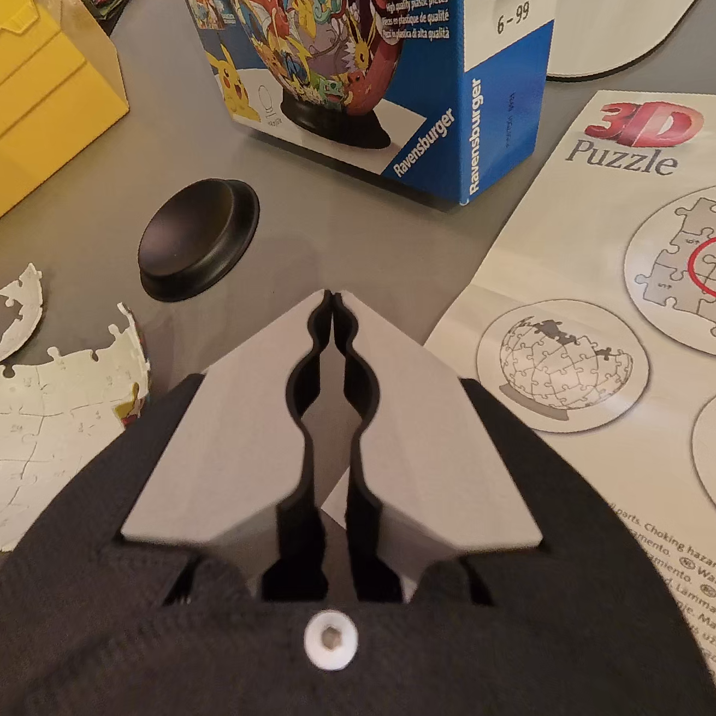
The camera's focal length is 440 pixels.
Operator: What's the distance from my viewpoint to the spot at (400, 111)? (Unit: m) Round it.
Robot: around 0.17 metres
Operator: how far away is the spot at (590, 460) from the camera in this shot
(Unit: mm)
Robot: around 137 millimetres
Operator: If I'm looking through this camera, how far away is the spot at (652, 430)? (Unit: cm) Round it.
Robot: around 13 centimetres
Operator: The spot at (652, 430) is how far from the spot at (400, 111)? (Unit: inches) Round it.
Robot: around 6 inches
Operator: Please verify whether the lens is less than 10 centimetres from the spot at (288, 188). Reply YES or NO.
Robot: NO
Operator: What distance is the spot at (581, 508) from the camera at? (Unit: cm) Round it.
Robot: around 7 centimetres
